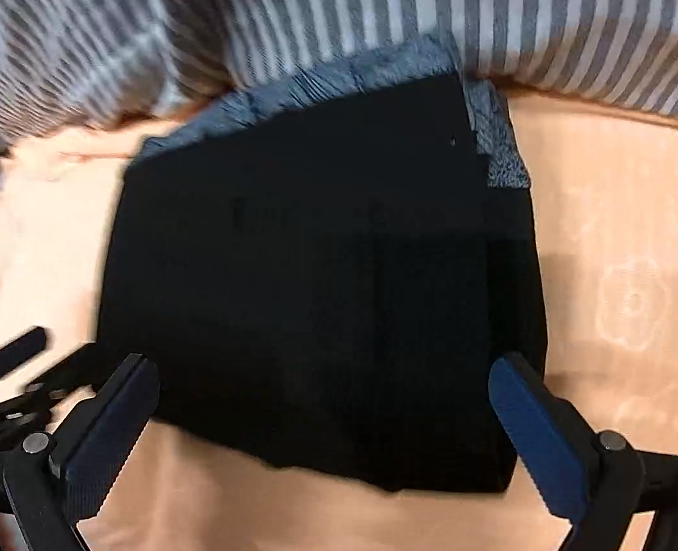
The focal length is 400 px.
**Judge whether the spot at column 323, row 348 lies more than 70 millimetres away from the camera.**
Yes.

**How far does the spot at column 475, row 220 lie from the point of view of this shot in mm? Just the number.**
155

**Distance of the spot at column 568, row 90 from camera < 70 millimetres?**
No.

